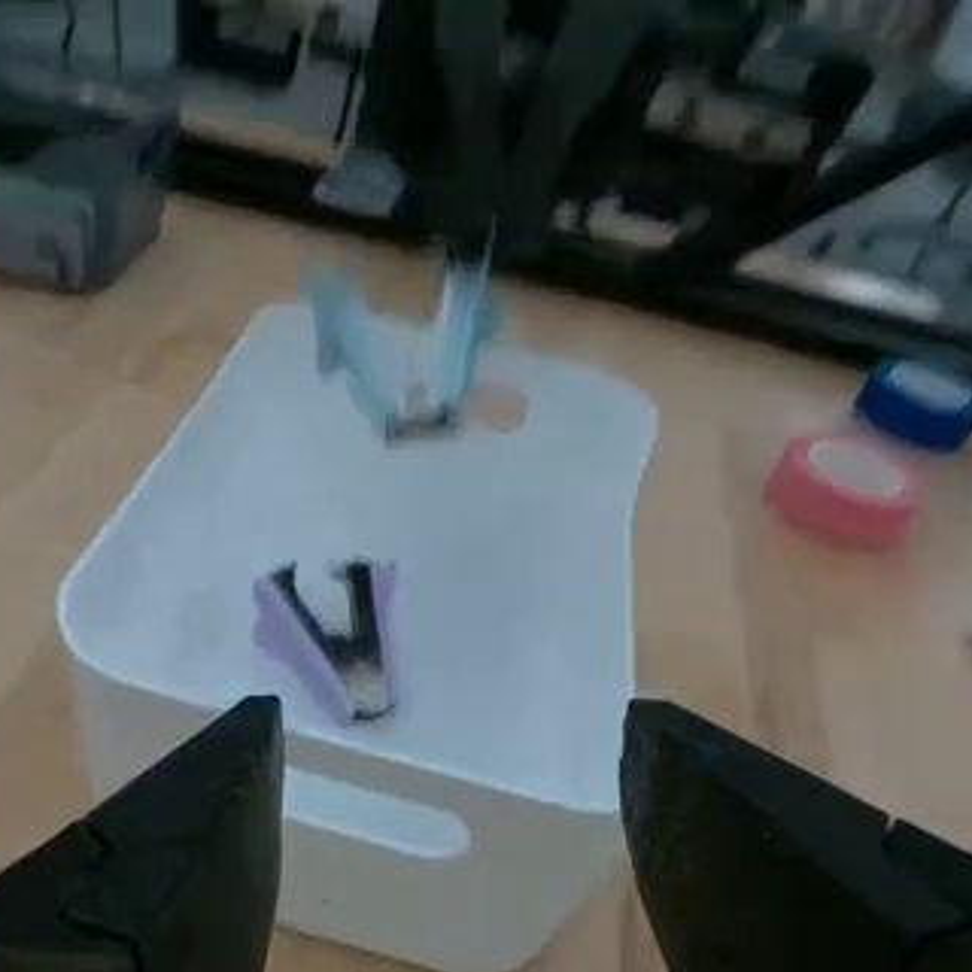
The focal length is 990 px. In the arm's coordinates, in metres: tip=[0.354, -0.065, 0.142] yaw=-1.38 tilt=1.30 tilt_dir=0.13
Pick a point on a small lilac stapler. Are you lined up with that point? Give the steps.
Small lilac stapler: at (326, 645)
Where the gripper would land if lowered vertically: below the picture
Error right in the picture ≈ 0.007 m
Error up in the picture ≈ 0.157 m
Picture right, in the arm's axes = (cos(yaw), sin(yaw)) = (cos(-1.38), sin(-1.38)) = (0.190, -0.982)
Picture up, in the arm's axes = (-sin(yaw), cos(yaw)) = (0.982, 0.190)
Move = error right × picture right + error up × picture up = 0.007 × (0.190, -0.982) + 0.157 × (0.982, 0.190) = (0.156, 0.023) m
Target = tip + move = (0.354, -0.065) + (0.156, 0.023) = (0.510, -0.042) m
Length of the move = √(0.156² + 0.023²) = 0.158 m
Lined up (within 0.02 m)? 0.158 ≥ 0.02, so no
